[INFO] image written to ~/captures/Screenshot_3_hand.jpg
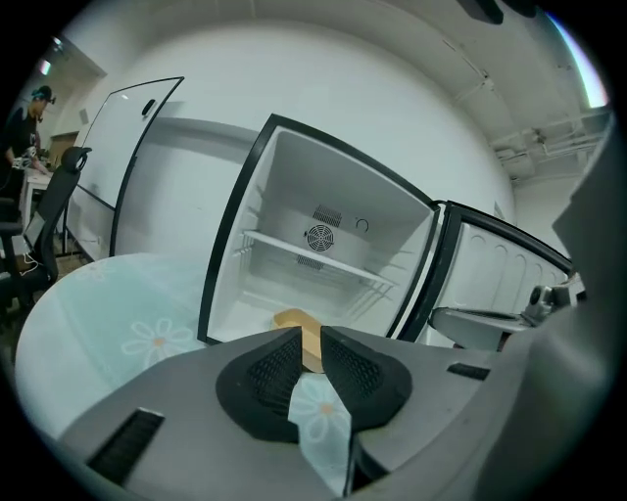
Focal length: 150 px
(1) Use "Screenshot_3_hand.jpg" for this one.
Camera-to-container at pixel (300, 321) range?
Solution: Roughly 35.7 cm.
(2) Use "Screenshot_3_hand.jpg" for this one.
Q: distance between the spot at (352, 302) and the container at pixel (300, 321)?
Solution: Roughly 19.5 cm.
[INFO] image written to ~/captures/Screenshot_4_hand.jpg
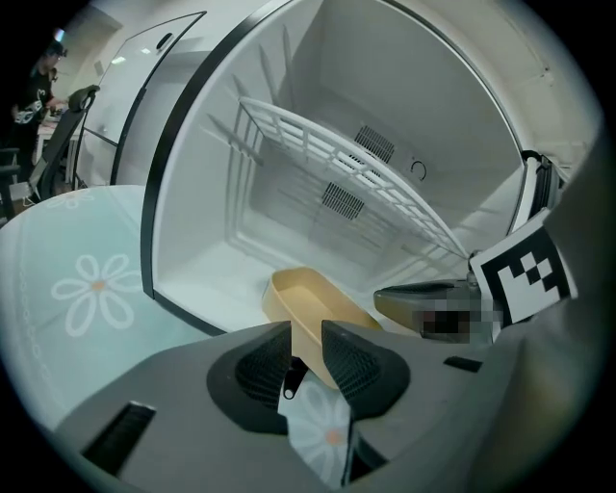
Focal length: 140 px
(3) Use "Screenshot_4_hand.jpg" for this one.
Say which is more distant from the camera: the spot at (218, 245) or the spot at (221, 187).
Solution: The spot at (218, 245).
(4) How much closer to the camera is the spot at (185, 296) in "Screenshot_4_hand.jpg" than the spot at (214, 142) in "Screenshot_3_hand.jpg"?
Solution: 57.6 cm.
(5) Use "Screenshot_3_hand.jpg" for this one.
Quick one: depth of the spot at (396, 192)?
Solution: Roughly 27.7 cm.
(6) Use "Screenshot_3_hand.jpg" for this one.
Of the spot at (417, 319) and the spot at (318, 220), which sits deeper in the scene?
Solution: The spot at (318, 220).
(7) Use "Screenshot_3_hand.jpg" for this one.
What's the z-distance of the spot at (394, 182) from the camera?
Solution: Roughly 25.7 cm.
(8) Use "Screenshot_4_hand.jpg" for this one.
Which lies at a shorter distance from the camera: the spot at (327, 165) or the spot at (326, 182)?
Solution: The spot at (327, 165).
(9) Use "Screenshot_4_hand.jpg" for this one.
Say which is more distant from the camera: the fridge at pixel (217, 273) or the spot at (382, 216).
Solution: The spot at (382, 216).
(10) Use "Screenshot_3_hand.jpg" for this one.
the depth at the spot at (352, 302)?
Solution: Roughly 46.3 cm.
